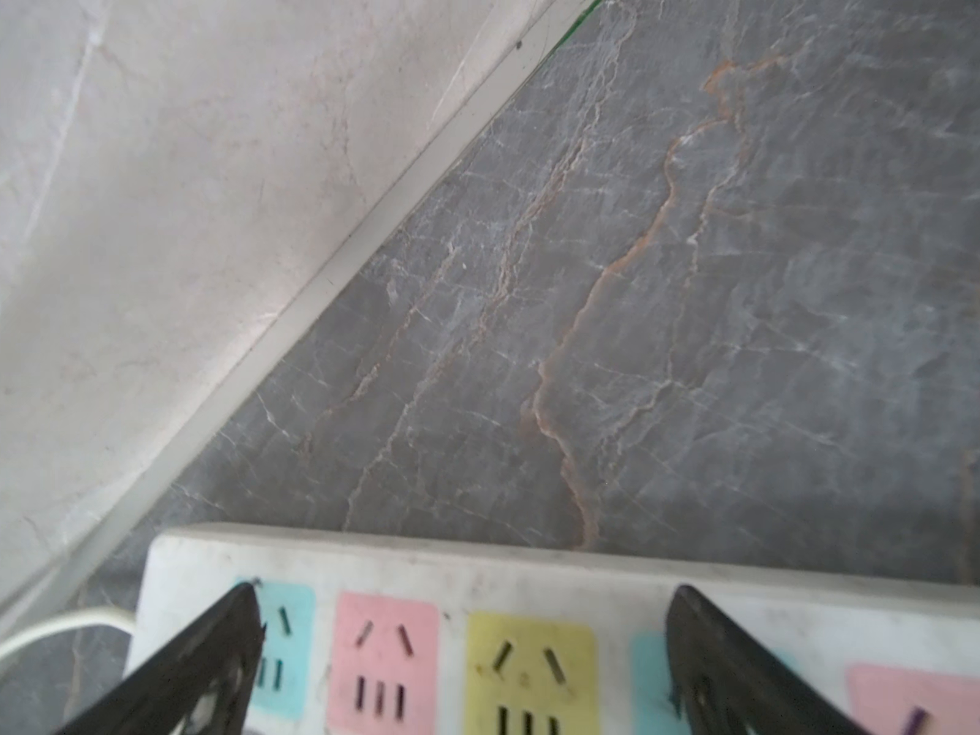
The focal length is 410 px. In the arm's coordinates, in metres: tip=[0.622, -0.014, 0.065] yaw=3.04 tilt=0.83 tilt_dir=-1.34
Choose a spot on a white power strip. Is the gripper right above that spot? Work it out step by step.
White power strip: pixel (424, 636)
Spot straight below the gripper: (498, 587)
Offset right in the picture: about -0.022 m
Offset up in the picture: about -0.013 m
Picture right, in the arm's axes = (cos(yaw), sin(yaw)) = (cos(3.04), sin(3.04)) = (-0.995, 0.101)
Picture up, in the arm's axes = (-sin(yaw), cos(yaw)) = (-0.101, -0.995)
Move = offset right * picture right + offset up * picture up = -0.022 * (-0.995, 0.101) + (-0.013) * (-0.101, -0.995) = (0.023, 0.011) m
Target = tip + move = (0.622, -0.014) + (0.023, 0.011) = (0.645, -0.003) m
Length of the move = sqrt(0.023^2 + 0.011^2) = 0.025 m
Lined up (within 0.02 m)? 0.025 >= 0.02, so no
